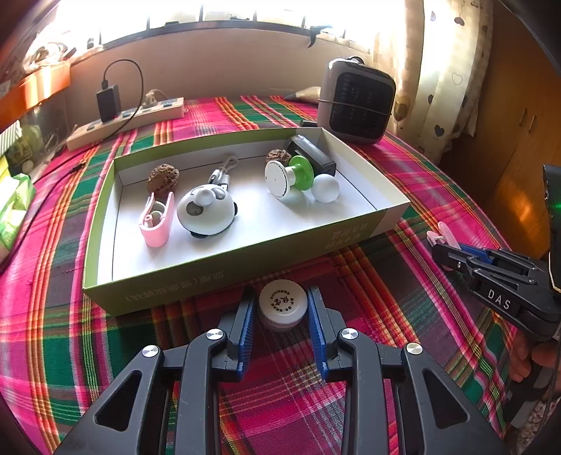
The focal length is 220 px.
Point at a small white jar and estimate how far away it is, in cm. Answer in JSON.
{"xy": [282, 304], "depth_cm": 11.1}
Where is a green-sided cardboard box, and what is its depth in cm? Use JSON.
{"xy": [242, 259], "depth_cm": 11.3}
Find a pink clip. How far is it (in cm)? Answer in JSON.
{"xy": [157, 220], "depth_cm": 14.5}
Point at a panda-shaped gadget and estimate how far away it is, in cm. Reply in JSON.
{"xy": [205, 211], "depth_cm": 14.6}
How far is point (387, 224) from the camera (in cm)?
16.9
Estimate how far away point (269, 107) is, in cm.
39.6
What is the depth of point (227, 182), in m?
0.187
